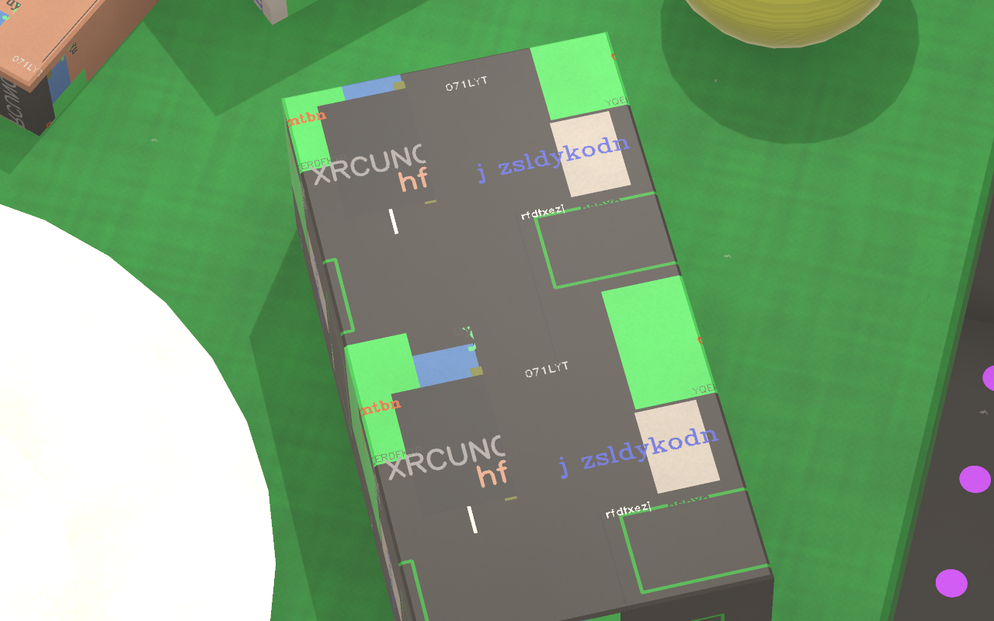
1. Which of these two is further from the camera: pixel x=446, y=140, pixel x=943, y=610?
pixel x=943, y=610
2. In terms of depth, which comes first from the camera: pixel x=582, y=388 or pixel x=950, y=445?
pixel x=582, y=388
3. Find the depth of pixel x=615, y=279. (Unit: meters)
1.066
4. Measure pixel x=957, y=154 to pixel x=950, y=445, straight line. (Unit: meters)
0.722
